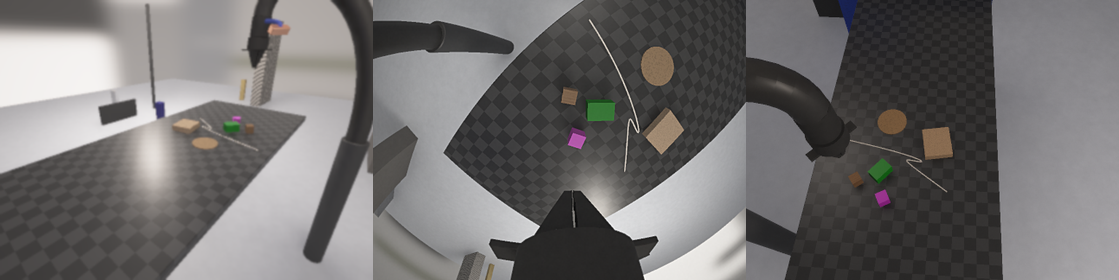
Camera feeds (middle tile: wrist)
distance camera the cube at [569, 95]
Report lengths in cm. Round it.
35 cm
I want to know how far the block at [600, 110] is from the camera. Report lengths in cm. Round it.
36 cm
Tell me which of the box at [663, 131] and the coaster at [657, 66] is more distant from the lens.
the box
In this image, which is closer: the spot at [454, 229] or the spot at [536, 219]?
the spot at [536, 219]
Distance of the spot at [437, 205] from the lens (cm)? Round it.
161 cm
